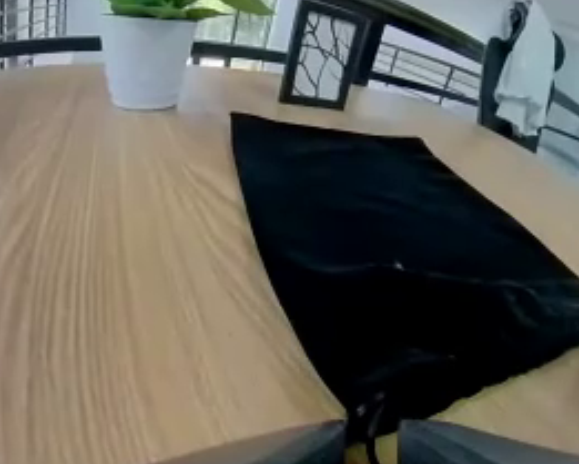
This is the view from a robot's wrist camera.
Let me check the distance from the surface at column 524, row 278 to the surface at column 298, row 234. Tell me briefly. Answer: They're about 15.9 cm apart.
camera to the surface at column 298, row 234 distance pls
Tell me briefly. Answer: It's about 20.0 cm away.
Give the depth of the surface at column 524, row 278 relative to the camera. Tell me briefly. Answer: 19.3 cm or so.
Estimate, in the real 3D scene, the distance from the surface at column 127, row 311 to the surface at column 83, row 294. Tell me briefly. Answer: Estimated: 2.5 cm.
Could you check which is nearer to the camera, the surface at column 83, row 294 or the surface at column 165, row 3? Tell me briefly. Answer: The surface at column 83, row 294 is nearer.
how far apart the surface at column 165, row 3 and the surface at column 69, row 400
Tell me briefly. Answer: About 34.2 cm, straight-line.
Work out which of the surface at column 69, row 400 and the surface at column 96, row 172 is closer to the camera. Tell me briefly. Answer: The surface at column 69, row 400 is the nearer one.
